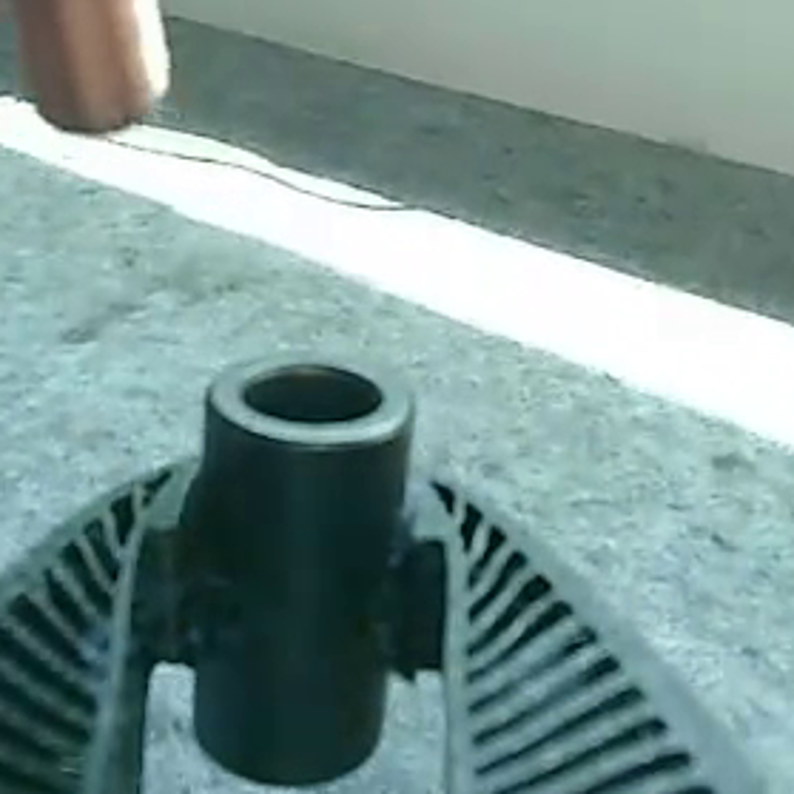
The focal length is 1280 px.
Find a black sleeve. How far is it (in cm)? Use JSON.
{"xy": [303, 564], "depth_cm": 11.2}
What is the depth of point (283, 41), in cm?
59.6
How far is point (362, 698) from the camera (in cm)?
11.9
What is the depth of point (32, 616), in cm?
10.1
